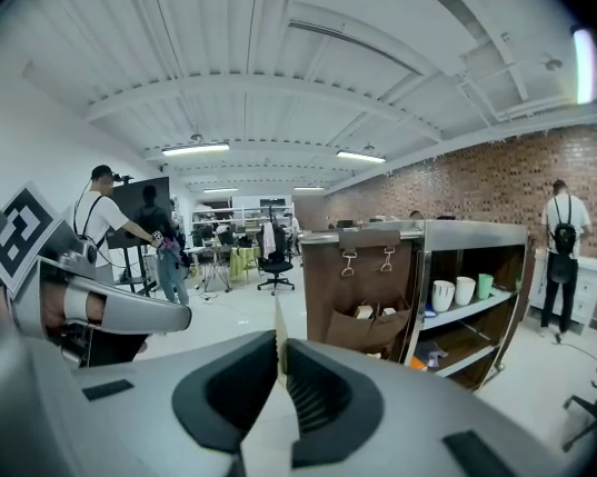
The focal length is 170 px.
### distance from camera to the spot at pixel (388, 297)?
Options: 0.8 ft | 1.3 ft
1.3 ft

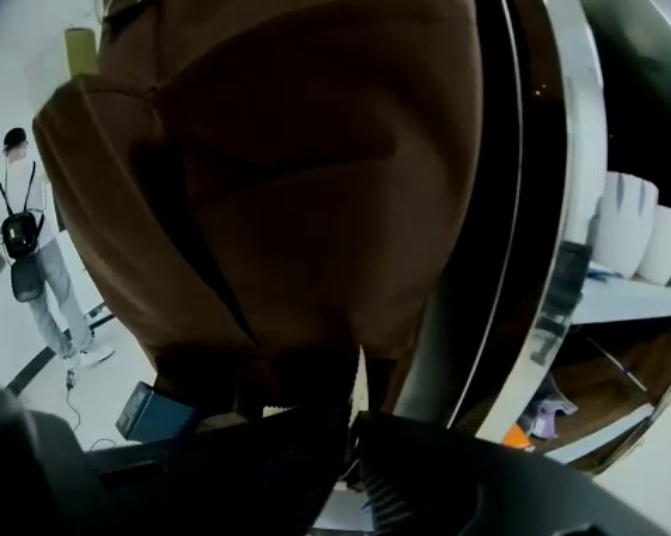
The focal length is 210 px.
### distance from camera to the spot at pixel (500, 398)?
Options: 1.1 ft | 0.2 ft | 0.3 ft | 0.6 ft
0.3 ft

